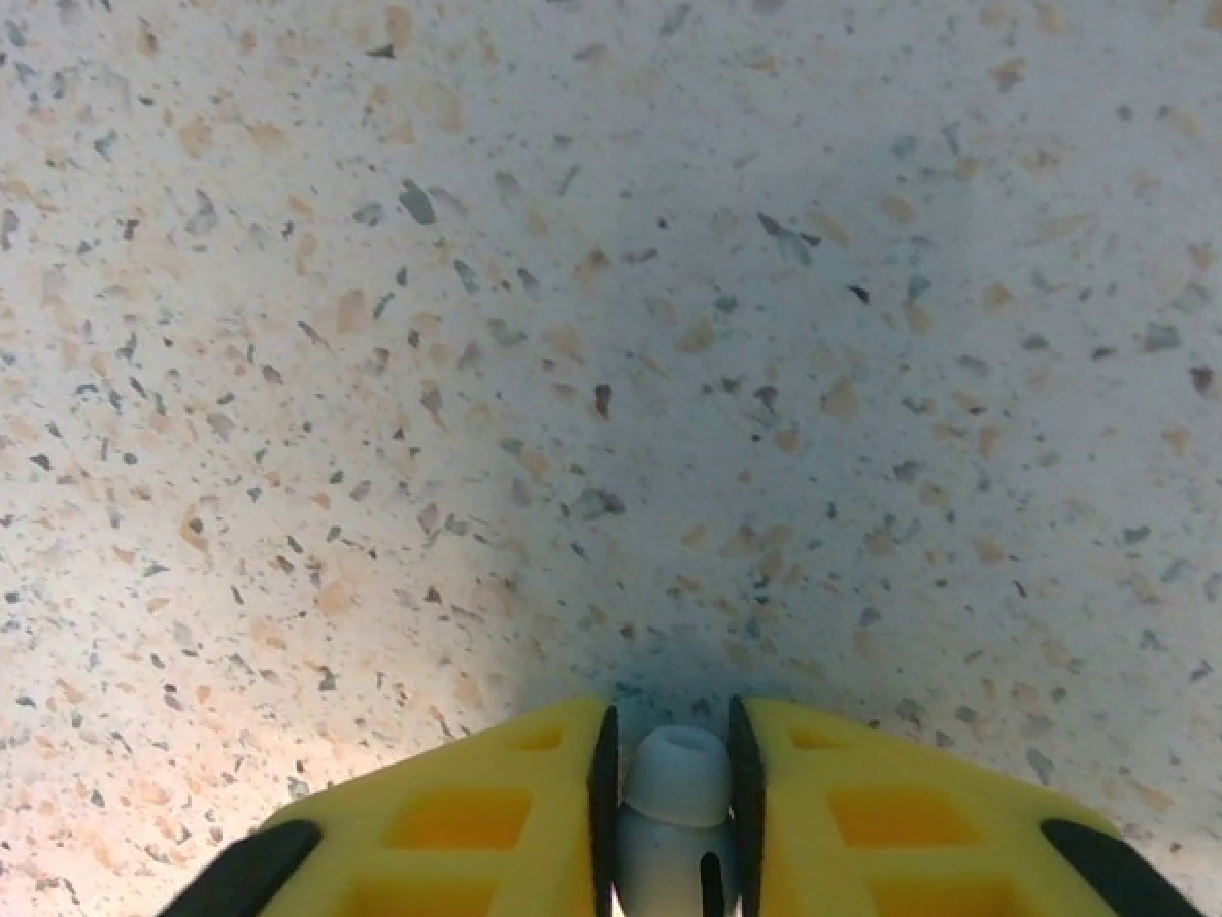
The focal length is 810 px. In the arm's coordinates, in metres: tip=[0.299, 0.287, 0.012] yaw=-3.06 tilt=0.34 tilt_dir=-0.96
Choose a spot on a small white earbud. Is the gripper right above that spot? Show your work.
Small white earbud: at (674, 800)
Where the gripper would land: (674, 738)
Error right in the picture ~ 0.002 m
Error up in the picture ~ 0.000 m
Picture right, in the arm's axes = (cos(yaw), sin(yaw)) = (cos(-3.06), sin(-3.06)) = (-0.997, -0.082)
Picture up, in the arm's axes = (-sin(yaw), cos(yaw)) = (0.082, -0.997)
Move = error right * picture right + error up * picture up = 0.002 * (-0.997, -0.082) + 0.000 * (0.082, -0.997) = (-0.002, 0.000) m
Target = tip + move = (0.299, 0.287) + (-0.002, 0.000) = (0.297, 0.287) m
Length of the move = sqrt((-0.002)**2 + 0.000**2) = 0.002 m
Lined up (within 0.02 m)? 0.002 < 0.02, so yes
